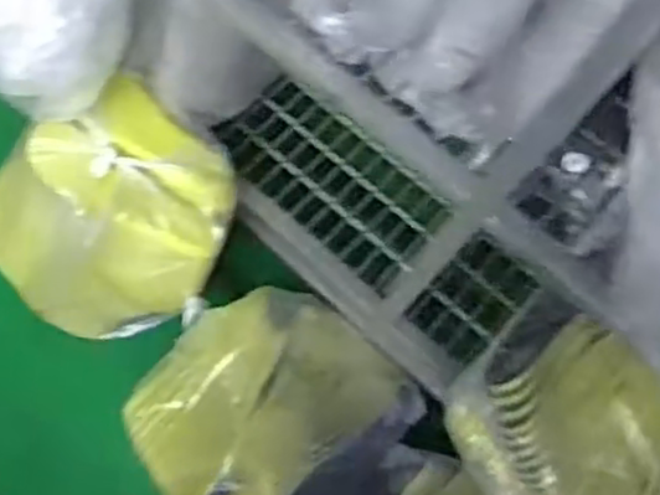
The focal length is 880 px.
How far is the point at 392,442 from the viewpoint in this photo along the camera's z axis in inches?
46.67

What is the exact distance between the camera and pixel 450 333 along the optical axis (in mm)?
1202

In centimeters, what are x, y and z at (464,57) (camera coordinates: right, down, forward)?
(11.0, -16.5, 77.1)

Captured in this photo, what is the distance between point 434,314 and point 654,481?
0.330 meters

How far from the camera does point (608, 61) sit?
22.70 inches

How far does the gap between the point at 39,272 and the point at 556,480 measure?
2.308ft

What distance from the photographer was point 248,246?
128.7 cm

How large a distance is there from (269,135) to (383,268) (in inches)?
9.44

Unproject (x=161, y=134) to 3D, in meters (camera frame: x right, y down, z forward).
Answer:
(-0.216, -0.144, 1.088)

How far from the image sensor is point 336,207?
3.955 feet

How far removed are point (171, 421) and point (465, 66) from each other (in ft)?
2.007

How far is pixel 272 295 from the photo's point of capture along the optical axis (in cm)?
120.0

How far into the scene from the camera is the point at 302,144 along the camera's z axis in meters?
1.238

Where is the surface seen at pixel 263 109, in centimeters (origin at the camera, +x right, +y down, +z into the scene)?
(-9.8, -19.5, 122.6)

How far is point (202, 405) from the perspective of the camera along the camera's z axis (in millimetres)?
1129

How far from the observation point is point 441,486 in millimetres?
1179

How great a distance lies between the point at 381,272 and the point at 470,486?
0.944 feet
